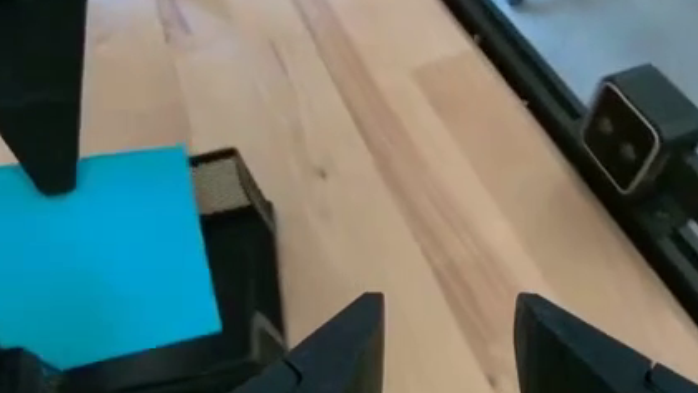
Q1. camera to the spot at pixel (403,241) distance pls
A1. Looks like 10.7 in.

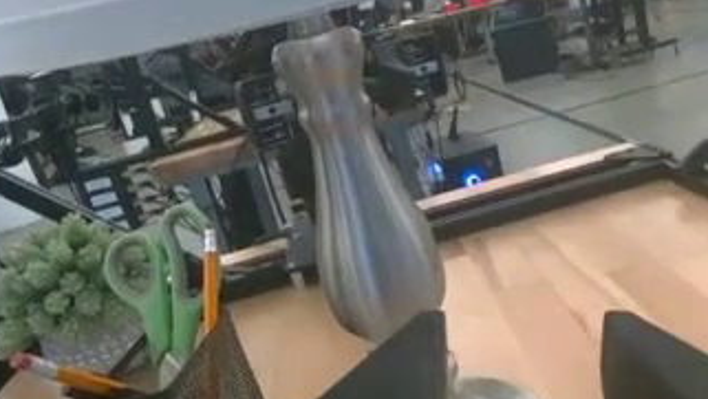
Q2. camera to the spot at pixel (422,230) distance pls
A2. Looks like 12.8 in.

